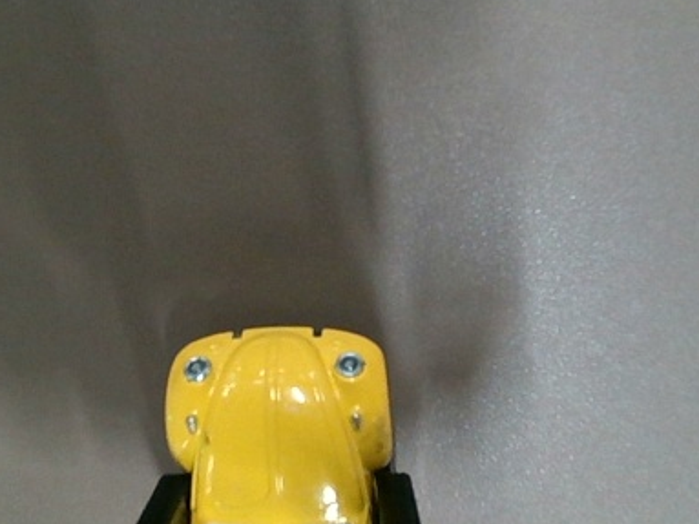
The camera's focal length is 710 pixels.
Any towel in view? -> no
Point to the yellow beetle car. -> (276, 493)
